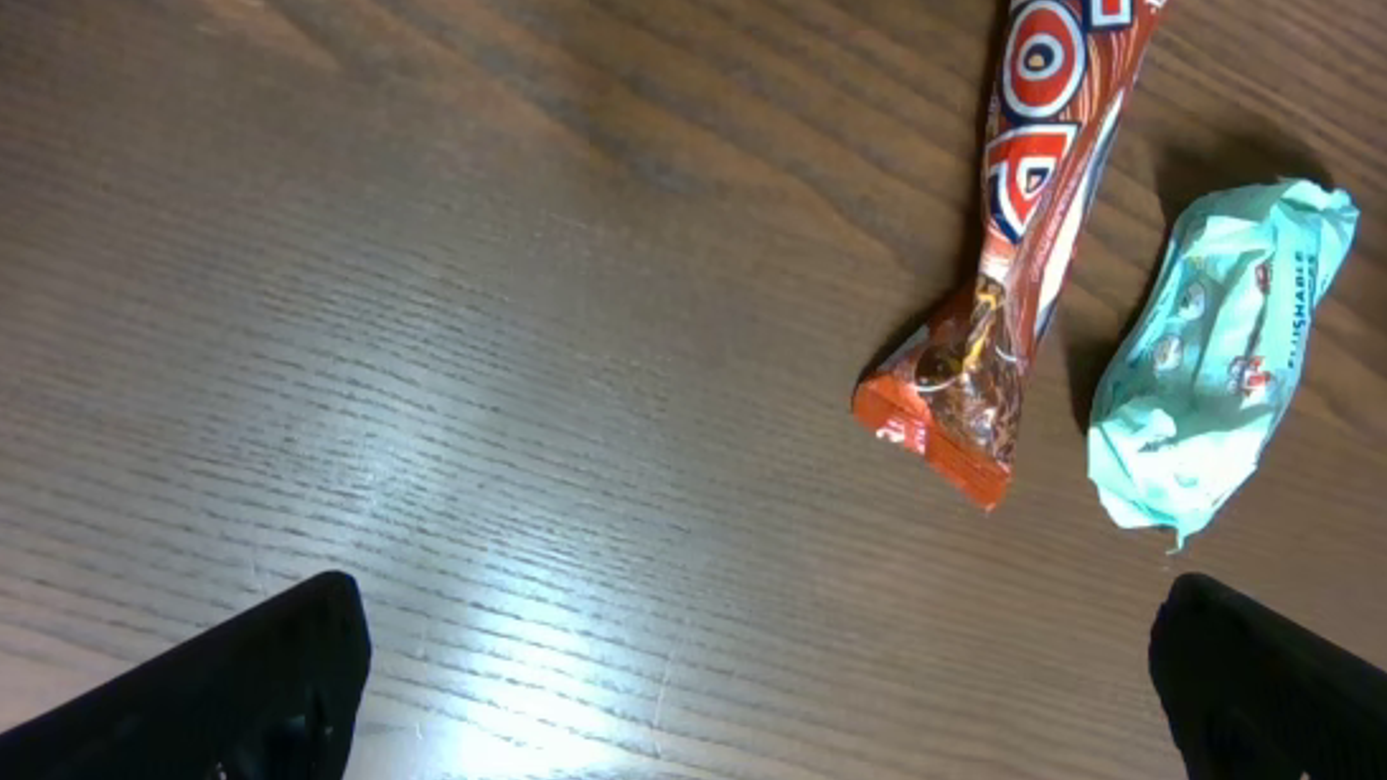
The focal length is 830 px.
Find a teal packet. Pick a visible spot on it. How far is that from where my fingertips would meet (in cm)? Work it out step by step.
Where the fingertips would meet: pixel (751, 619), depth ≈ 9.5 cm
Teal packet: pixel (1195, 392), depth ≈ 24.3 cm
Forward = object depth − fingertip depth = 24.3 − 9.5 = 14.8 cm
Right of the fingertips ≈ 13.0 cm
Down from the fingertips ≈ -1.5 cm
Distance = √(forward² + right² + down²) = √(14.8² + 13.0² + (-1.5)²) = 19.8 cm
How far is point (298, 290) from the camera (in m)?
0.22
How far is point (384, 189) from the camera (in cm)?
22.2
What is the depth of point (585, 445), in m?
0.25
